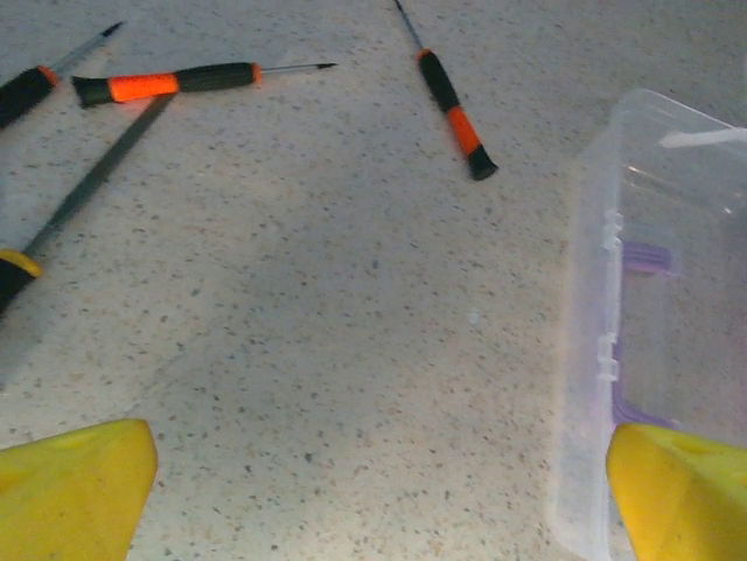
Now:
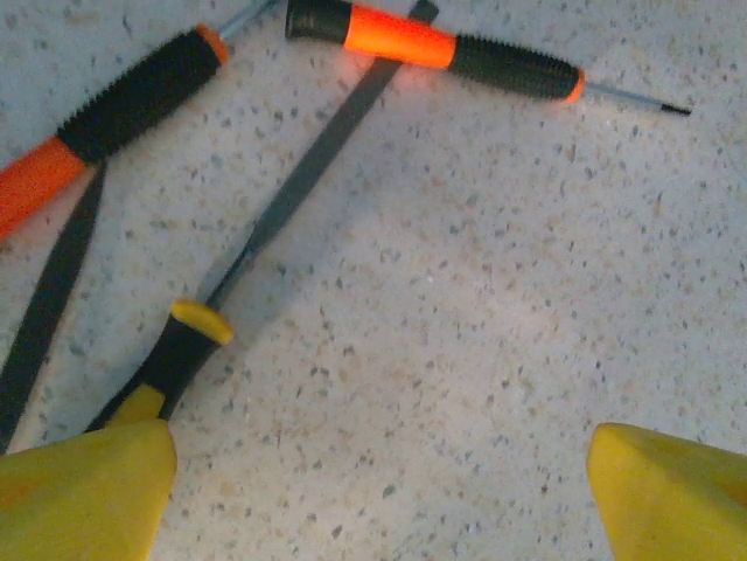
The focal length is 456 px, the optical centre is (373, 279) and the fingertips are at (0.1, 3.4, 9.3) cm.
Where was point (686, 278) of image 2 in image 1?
[378, 155]
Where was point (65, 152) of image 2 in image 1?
out of view
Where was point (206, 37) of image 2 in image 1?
[42, 71]
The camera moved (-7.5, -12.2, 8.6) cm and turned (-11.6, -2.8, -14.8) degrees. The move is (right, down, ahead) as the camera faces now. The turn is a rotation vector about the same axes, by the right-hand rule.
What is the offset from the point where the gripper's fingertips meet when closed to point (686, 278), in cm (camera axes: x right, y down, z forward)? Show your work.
In image 1: (378, 155)
Lens distortion: small
Corrected for the turn = (378, 155) rotated by (11.6, 2.8, 14.8) degrees = (448, 58)
Parallax in x = 448 − 686 = -238 px
Pixels from centre = 448 − 373 = 75 px
Depth = (focal length × move right − pixels from centre × move ahead) ÷ parallax = (456 × (-7.5) − 75 × 8.6) ÷ (-238) = (-3420 − 645) ÷ (-238) = -4065 ÷ (-238) = 17.1 cm
Right of the camera ≈ 11.9 cm
Down from the camera ≈ 0.0 cm
From the fingertips = (right, down, depth) − fingertips = (11.9, 0.0, 17.1) − (0.1, 3.4, 9.3) = (11.8, -3.4, 7.8) cm
Between the fingers? no
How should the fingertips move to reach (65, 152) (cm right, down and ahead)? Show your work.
In image 1: out of view, so can't triangulate
Depth ≈ 10.7 cm
Right of the camera = (x − centre x) × depth ÷ focal length = (65 − 373) × 10.7 ÷ 456 = -7.2 cm
Down from the camera = (y − centre y) × depth ÷ focal length = (152 − 279) × 10.7 ÷ 456 = -3.0 cm
From the fingertips = (right, down, depth) − fingertips = (-7.2, -3.0, 10.7) − (0.1, 3.4, 9.3) = (-7.3, -6.4, 1.4) cm
Between the fingers? no
